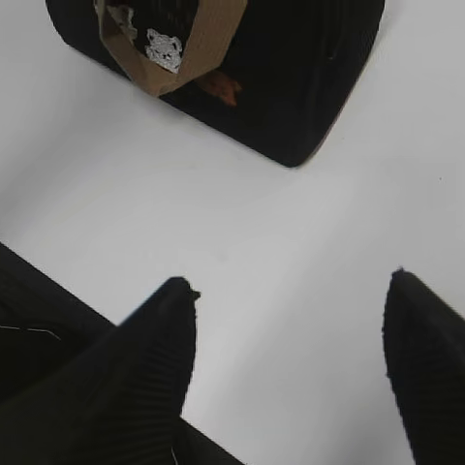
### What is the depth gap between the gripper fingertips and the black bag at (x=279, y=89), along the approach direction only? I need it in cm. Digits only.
22.6

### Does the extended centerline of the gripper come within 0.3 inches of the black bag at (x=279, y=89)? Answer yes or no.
No.

